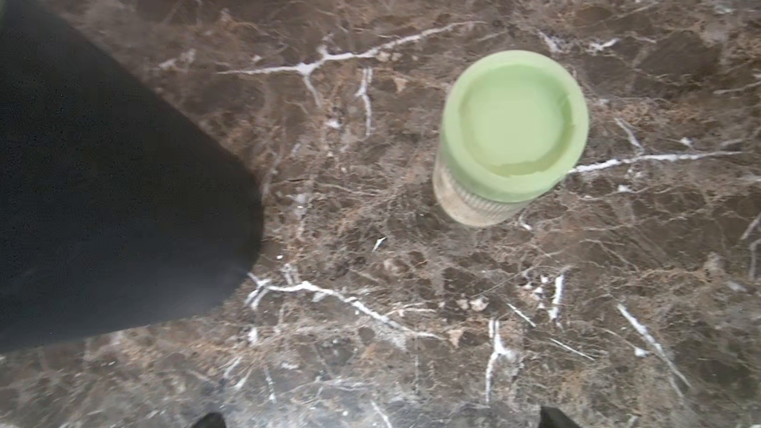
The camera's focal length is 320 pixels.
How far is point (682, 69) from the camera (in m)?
0.305
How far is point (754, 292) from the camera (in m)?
0.279
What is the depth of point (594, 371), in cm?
28.4
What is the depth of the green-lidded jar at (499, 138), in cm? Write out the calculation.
Physical size ≈ 7.9 cm
Opposite edges: (439, 129), (583, 152)
Size in pixels = sqrt((583 - 439)^2 + (152 - 129)^2) = 146 px
Distance from the camera = focal length * physical size / size in pixels = 320 * 7.9 / 146 = 17.3 cm
